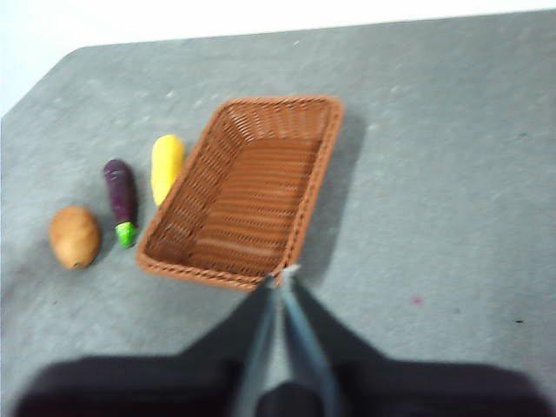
Q1. From the camera, how far is point 517,113 (centimetres)?
A1. 50.6 centimeters, roughly.

Q2. depth from camera for point 264,260
(in centimetres)
A2. Its depth is about 46.2 centimeters.

Q3. Which has the larger depth value, point 310,257 or point 1,279?
A3. Probably point 1,279.

Q4. Distance, point 264,260 to point 266,325 (centimetres)?
A4. ~37.0 centimeters

Q5. What is the depth value of point 266,325 (centimetres)?
A5. I'd estimate 9.5 centimeters.

Q6. Tell me the distance from the viewpoint to point 295,230. (in centimetres)
A6. It's roughly 40.9 centimeters from the lens.

